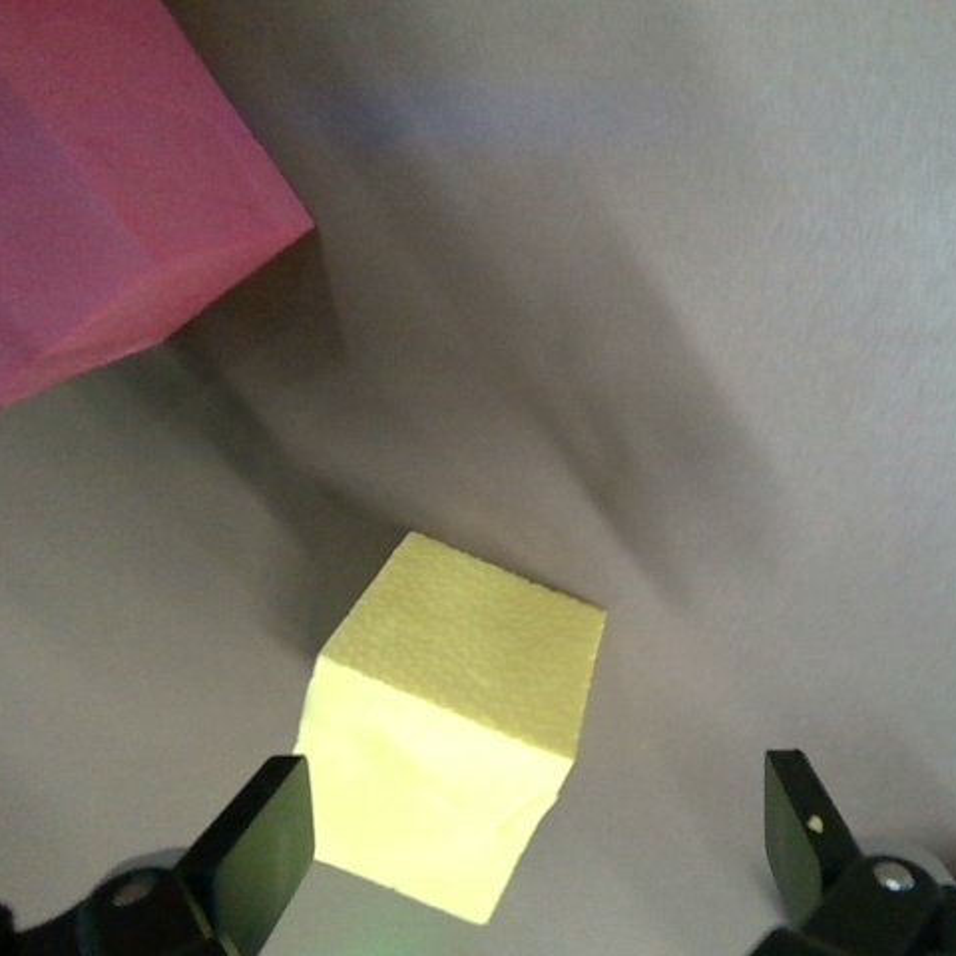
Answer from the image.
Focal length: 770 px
A tray lid slides in from the camera's right side. Which is hidden last: the yellow block at [451, 682] or the pink block at [114, 194]? The pink block
After a quarter turn clockwise of the image, which of the yellow block at [451, 682] or the pink block at [114, 194] lies closer to the right edge? The pink block
For the quickest grab of the pink block at [114, 194], should the gripper parked at the left or right edge of the picture be used? Left
Cropping slivers off the image's lower edge, which object is lost sooner, the yellow block at [451, 682] or the pink block at [114, 194]? The yellow block
